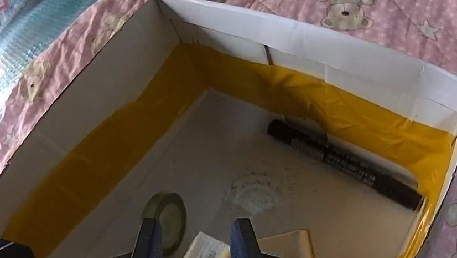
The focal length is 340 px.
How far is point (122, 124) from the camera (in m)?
0.27
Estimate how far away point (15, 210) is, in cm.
21.7
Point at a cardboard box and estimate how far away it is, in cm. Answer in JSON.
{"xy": [174, 106], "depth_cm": 30.3}
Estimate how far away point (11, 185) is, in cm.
20.8
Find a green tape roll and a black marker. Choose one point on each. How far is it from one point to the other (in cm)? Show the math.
Green tape roll: at (165, 207), depth ≈ 27.8 cm
Black marker: at (343, 161), depth ≈ 23.8 cm
Offset in the image plane ≈ 14.1 cm
Depth offset = 27.8 - 23.8 = 4.0 cm
Straight-line distance = √(offset in the image plane² + depth offset²) = √(14.1² + 4.0²) = 14.7 cm
